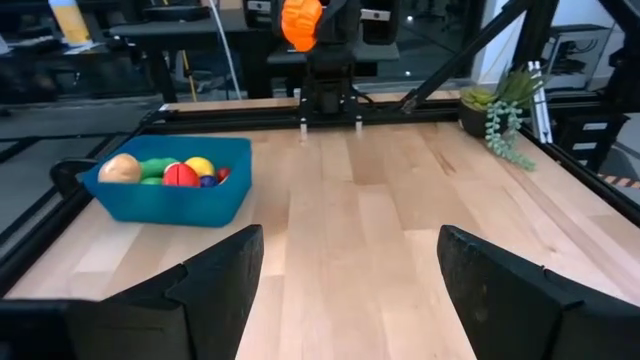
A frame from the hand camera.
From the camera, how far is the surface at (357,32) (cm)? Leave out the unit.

39.4

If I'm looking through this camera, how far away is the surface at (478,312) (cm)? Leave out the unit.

8.3

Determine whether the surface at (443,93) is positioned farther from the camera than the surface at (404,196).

Yes.

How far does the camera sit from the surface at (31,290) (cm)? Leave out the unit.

33.2

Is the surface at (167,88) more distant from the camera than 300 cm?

No.

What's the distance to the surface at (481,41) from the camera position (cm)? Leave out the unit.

55.9

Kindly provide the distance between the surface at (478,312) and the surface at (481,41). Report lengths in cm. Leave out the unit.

60.1

